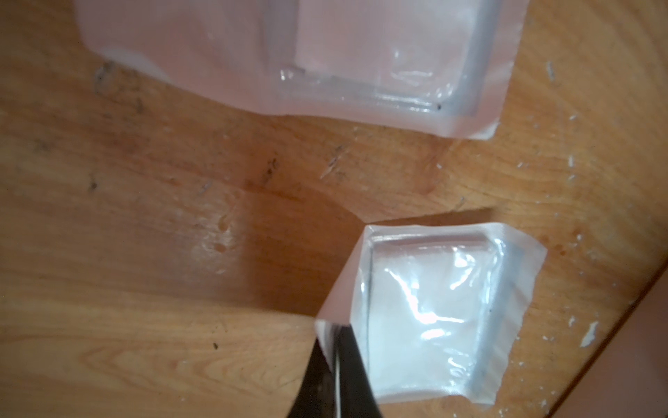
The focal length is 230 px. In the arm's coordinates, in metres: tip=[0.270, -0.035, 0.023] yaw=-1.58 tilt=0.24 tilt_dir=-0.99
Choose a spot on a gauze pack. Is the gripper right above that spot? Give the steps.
Gauze pack: at (434, 318)
Where the gripper would land: (333, 315)
Offset right in the image ≈ 0.046 m
Offset up in the image ≈ -0.005 m
Image right, in the arm's axes = (cos(yaw), sin(yaw)) = (cos(-1.58), sin(-1.58)) = (-0.009, -1.000)
Image up, in the arm's axes = (-sin(yaw), cos(yaw)) = (1.000, -0.009)
Move = offset right × image right + offset up × image up = 0.046 × (-0.009, -1.000) + (-0.005) × (1.000, -0.009) = (-0.005, -0.046) m
Goal = tip + move = (0.270, -0.035) + (-0.005, -0.046) = (0.265, -0.081) m
Length of the move = √((-0.005)² + (-0.046)²) = 0.046 m
Lined up (within 0.02 m)? 0.046 ≥ 0.02, so no
